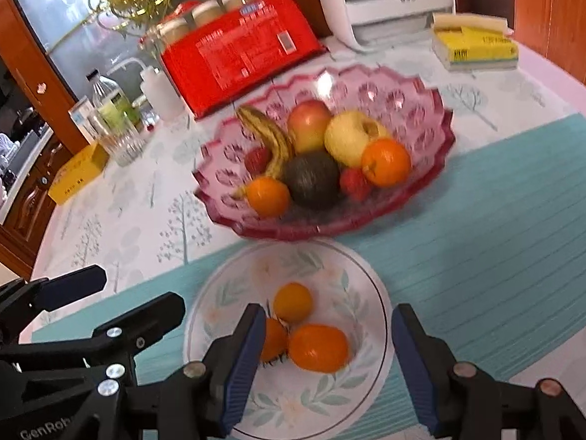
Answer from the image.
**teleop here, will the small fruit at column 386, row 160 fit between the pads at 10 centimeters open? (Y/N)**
Y.

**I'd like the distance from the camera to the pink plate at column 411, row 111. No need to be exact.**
~32 centimeters.

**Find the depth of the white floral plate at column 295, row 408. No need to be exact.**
~22 centimeters.

